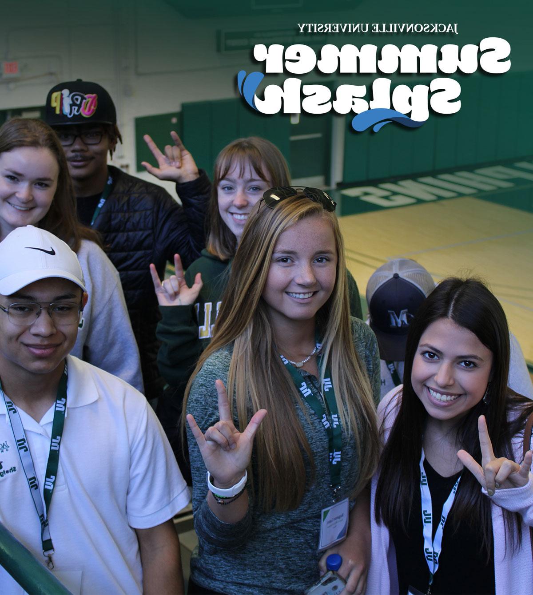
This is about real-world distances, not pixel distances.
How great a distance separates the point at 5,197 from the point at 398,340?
1.48 m

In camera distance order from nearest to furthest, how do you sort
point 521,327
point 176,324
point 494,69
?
point 176,324
point 521,327
point 494,69

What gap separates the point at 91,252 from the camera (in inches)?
97.6

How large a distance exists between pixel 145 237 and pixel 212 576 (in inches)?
65.3

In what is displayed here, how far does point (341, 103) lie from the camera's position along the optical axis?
1070 cm

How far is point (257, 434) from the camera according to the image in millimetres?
1819

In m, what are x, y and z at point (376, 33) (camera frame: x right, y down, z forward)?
(1.47, -3.53, 9.62)

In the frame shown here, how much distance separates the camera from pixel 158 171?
3.37m

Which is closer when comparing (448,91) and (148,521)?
(148,521)

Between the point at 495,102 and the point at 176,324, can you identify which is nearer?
the point at 176,324

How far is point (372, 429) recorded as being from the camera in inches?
77.5

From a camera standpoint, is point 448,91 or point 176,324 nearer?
point 176,324

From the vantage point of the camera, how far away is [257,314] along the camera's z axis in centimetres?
194

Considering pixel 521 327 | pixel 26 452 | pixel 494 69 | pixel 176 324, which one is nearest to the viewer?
pixel 26 452

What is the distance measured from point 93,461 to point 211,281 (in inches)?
40.7

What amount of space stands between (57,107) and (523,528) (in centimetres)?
248

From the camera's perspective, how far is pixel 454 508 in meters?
1.88

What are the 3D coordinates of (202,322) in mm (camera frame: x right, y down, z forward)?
(-234, 90, 2623)

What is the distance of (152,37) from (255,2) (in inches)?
59.8

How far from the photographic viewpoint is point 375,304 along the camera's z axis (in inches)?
109

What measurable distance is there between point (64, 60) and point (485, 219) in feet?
19.0

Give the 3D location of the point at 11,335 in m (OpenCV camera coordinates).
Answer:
(-0.60, 0.09, 1.70)

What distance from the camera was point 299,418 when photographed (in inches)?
73.2
